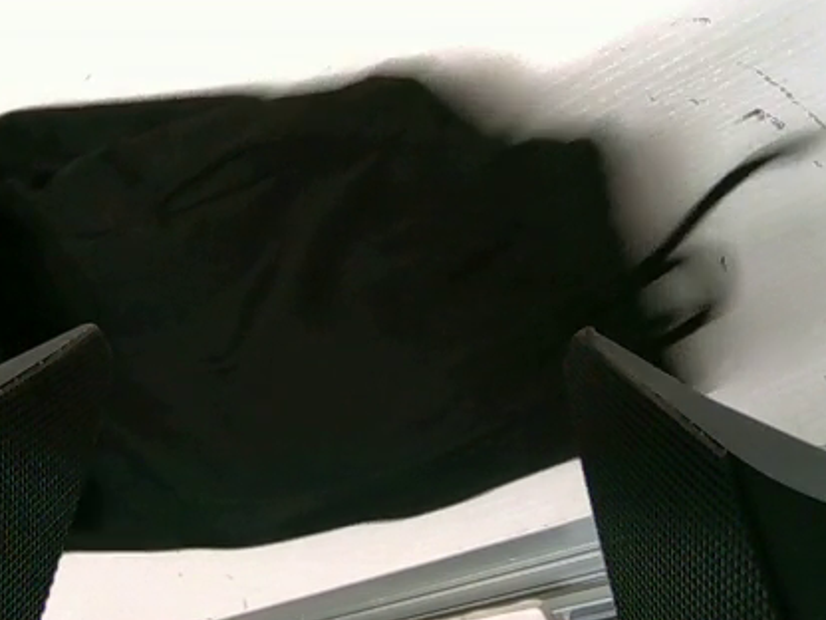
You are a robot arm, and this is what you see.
Relative to the camera, the trousers at 288,281 sits at a depth of 34.5 cm.
Laterally, the trousers at 288,281 lies away from the gripper tips by 3.0 cm to the left.
